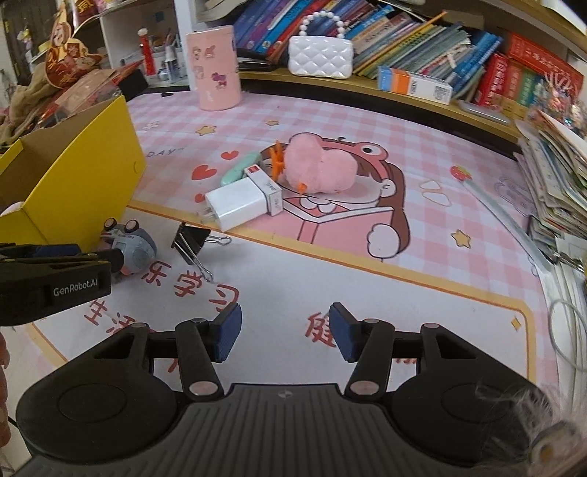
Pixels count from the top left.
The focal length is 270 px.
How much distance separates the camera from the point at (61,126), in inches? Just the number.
11.2

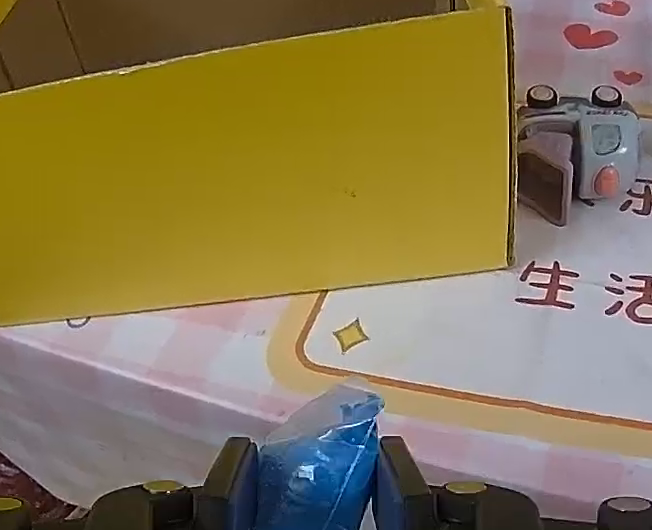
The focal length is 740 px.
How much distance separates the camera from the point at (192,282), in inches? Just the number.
12.5

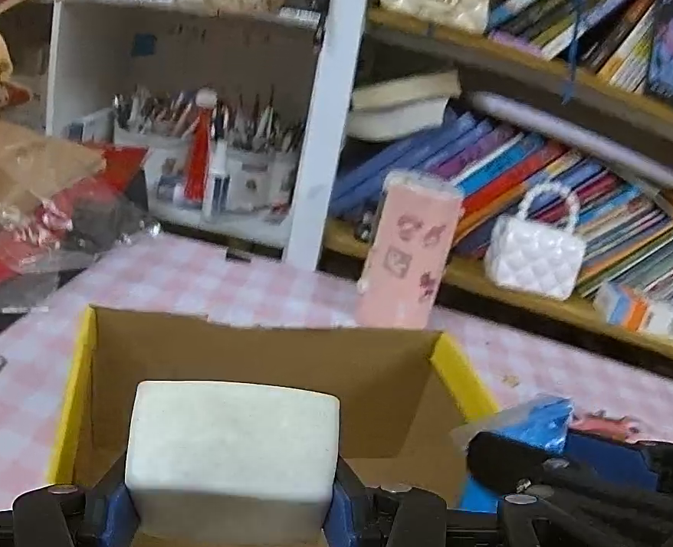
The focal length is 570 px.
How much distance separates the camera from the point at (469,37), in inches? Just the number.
24.9

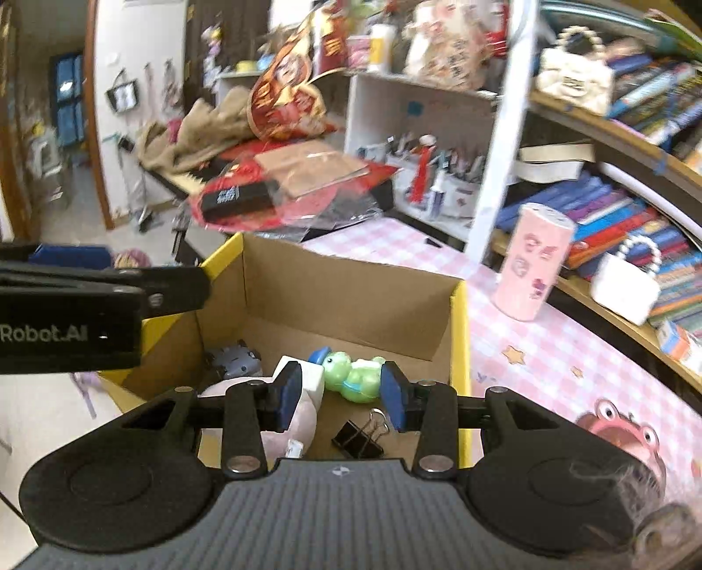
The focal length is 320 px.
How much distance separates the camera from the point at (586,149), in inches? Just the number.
16.4

